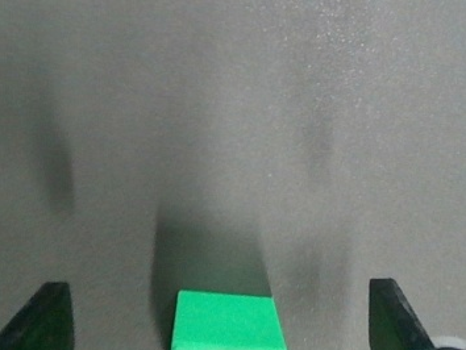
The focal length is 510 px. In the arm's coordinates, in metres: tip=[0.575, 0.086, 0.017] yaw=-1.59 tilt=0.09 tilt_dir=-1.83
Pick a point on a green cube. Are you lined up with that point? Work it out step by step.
Green cube: at (228, 342)
Going straight down, the gripper lands at: (222, 314)
Error right in the image ~ 0.002 m
Error up in the image ~ -0.004 m
Image right, in the arm's axes = (cos(yaw), sin(yaw)) = (cos(-1.59), sin(-1.59)) = (-0.019, -1.000)
Image up, in the arm's axes = (-sin(yaw), cos(yaw)) = (1.000, -0.019)
Move = error right * image right + error up * image up = 0.002 * (-0.019, -1.000) + (-0.004) * (1.000, -0.019) = (-0.004, -0.002) m
Goal = tip + move = (0.575, 0.086) + (-0.004, -0.002) = (0.571, 0.084) m
Length of the move = sqrt((-0.004)**2 + (-0.002)**2) = 0.004 m
Lined up (within 0.02 m)? 0.004 < 0.02, so yes
